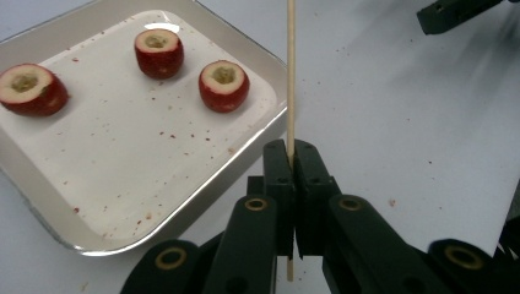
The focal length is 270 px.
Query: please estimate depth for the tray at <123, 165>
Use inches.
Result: ~5.7 in
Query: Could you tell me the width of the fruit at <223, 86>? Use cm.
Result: ~2.8 cm
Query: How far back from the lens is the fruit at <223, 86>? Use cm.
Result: ~15.4 cm
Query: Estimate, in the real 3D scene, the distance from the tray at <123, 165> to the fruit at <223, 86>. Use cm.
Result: ~7.1 cm
